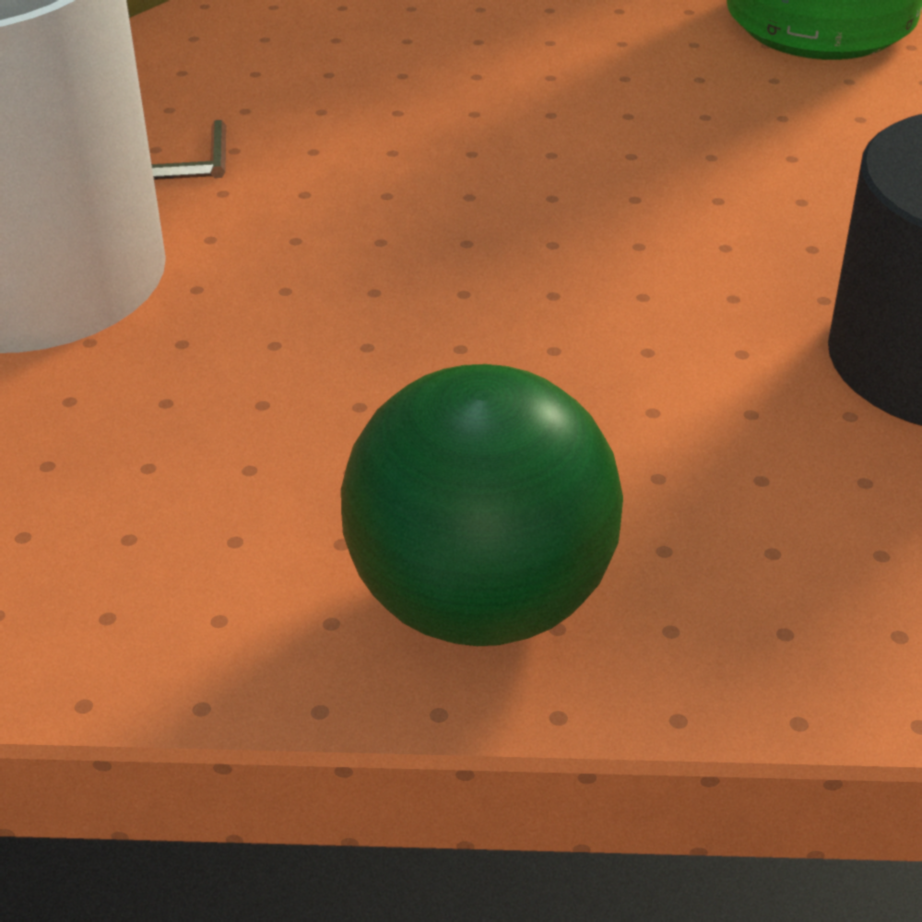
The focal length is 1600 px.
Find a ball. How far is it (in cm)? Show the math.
Location: (481, 504)
Edges: (482, 364), (482, 645)
Apparent size = 645 − 364 = 281 px
Physical size ≈ 5.5 cm
Distance = focal length × physical size ÷ apparent size = 1600 × 5.5 ÷ 281 = 31.3 cm
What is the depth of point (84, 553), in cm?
35.4
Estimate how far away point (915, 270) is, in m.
0.360
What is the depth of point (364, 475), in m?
0.307
